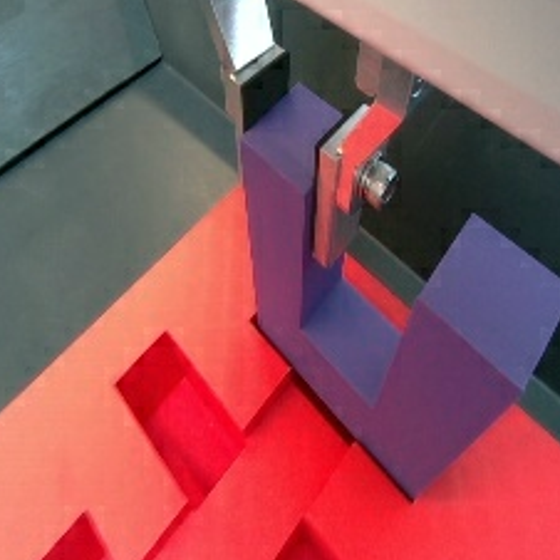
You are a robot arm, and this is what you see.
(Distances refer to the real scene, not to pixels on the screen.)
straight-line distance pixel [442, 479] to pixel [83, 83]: 16 inches.
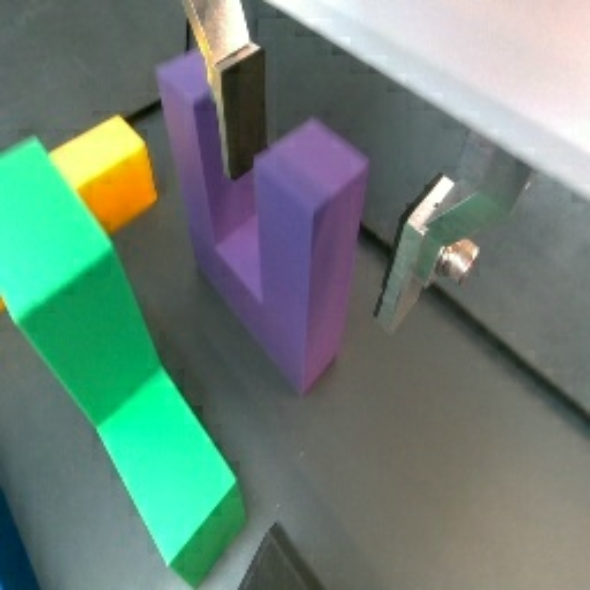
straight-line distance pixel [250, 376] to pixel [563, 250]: 7 inches.
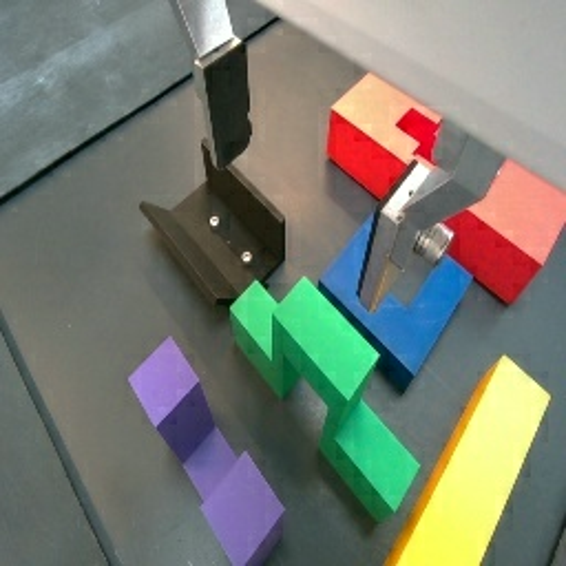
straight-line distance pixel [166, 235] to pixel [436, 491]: 11 inches.
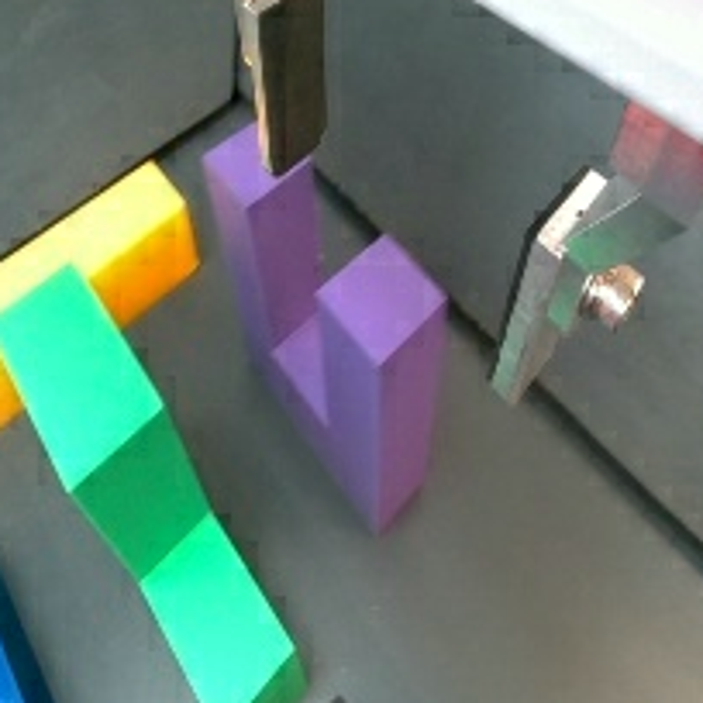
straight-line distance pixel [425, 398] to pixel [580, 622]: 4 inches.
